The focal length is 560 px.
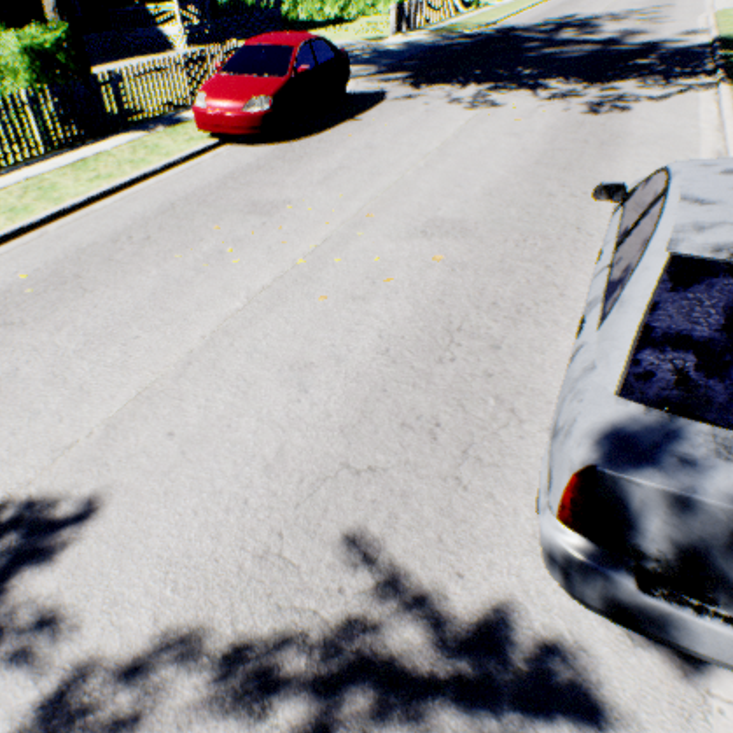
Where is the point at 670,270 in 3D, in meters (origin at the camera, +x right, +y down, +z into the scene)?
(1.39, -0.45, 2.76)

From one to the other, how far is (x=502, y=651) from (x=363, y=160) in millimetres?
8659

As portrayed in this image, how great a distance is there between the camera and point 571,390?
2767 millimetres

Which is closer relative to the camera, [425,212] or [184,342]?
[184,342]

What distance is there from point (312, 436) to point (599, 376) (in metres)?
2.05

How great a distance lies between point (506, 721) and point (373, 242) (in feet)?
17.5

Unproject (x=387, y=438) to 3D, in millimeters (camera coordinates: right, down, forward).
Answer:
(128, 510, 4014)

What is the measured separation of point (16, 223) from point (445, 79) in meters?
12.4

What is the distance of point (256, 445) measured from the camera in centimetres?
397

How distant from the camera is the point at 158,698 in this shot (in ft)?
8.40

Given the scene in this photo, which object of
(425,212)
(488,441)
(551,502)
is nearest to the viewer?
(551,502)

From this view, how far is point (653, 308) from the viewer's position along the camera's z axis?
2.67m

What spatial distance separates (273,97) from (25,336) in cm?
758

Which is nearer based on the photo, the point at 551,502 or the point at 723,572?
the point at 723,572

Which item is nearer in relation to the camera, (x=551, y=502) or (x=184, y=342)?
(x=551, y=502)

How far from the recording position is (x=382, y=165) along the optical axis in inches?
374

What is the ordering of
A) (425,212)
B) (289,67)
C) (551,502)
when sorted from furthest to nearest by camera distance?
(289,67)
(425,212)
(551,502)

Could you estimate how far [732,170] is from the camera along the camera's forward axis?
345cm

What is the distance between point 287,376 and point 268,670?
2.41 metres

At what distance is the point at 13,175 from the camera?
9.92m

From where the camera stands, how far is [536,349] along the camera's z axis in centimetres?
490

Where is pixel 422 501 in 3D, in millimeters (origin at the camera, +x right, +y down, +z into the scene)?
(329, 840, 3544)

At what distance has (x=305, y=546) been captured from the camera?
128 inches
